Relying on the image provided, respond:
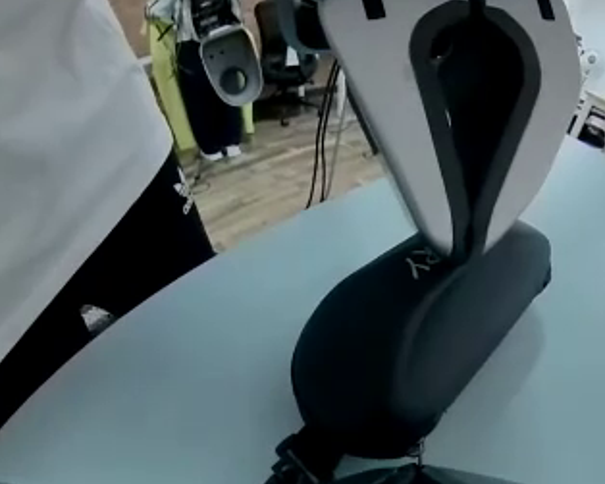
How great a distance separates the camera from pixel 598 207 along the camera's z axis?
23.8cm

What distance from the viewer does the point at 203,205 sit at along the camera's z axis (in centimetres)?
186.4

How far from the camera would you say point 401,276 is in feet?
0.33

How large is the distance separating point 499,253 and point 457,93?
0.07 meters

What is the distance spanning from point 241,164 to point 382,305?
223.2cm

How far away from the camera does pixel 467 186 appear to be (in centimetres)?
9.2

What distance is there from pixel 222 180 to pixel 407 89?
2.09 meters

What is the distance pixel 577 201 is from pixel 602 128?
2404 mm

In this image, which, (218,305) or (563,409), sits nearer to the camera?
(563,409)

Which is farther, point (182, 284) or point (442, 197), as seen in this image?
point (182, 284)

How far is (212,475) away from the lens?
10.8 centimetres

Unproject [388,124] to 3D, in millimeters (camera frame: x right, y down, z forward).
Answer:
(23, -36, 86)

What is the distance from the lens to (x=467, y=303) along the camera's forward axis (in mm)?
96

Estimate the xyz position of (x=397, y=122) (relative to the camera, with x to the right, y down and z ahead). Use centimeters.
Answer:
(2.6, -3.7, 8.6)

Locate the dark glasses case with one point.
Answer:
[405,334]

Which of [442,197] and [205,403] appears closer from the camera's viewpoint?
[442,197]

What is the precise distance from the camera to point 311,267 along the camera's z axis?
202mm

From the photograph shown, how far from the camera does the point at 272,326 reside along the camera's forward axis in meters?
0.17
